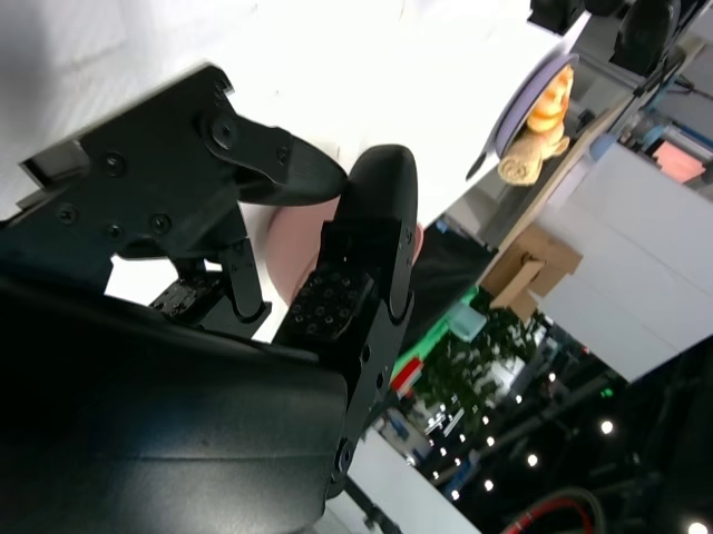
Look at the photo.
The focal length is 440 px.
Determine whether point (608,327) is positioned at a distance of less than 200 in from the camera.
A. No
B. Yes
B
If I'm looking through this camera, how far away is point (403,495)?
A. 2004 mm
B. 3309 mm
A
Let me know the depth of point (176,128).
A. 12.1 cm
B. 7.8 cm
B
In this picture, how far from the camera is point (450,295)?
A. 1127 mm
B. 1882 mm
A
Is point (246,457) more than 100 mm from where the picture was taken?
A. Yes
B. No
B
